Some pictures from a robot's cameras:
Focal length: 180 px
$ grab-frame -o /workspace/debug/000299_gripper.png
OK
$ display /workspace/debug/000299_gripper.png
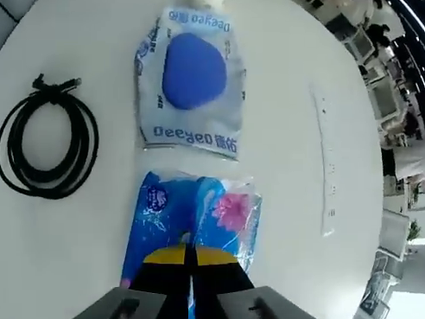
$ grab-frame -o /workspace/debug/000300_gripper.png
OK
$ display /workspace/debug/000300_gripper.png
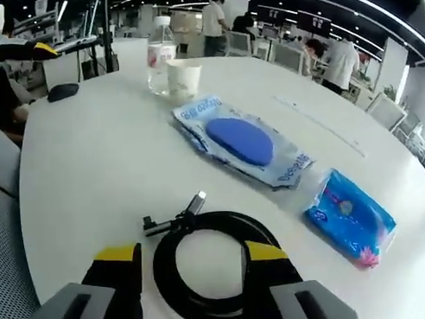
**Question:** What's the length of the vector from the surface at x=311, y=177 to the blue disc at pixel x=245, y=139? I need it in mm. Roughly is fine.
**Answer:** 113 millimetres.

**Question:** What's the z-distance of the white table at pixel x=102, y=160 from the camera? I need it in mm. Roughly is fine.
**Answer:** 204 millimetres.

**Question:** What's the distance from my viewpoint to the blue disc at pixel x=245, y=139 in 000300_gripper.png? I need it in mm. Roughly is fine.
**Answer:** 256 millimetres.

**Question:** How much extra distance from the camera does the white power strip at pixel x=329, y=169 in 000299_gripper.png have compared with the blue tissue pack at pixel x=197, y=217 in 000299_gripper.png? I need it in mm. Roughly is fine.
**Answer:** 183 millimetres.

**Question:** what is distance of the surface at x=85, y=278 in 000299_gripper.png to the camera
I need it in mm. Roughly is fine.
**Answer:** 117 millimetres.

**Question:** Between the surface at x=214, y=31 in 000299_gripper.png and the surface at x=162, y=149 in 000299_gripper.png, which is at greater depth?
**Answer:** The surface at x=214, y=31 in 000299_gripper.png.

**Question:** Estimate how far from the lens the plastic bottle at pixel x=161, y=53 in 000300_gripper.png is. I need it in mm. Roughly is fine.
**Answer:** 307 millimetres.

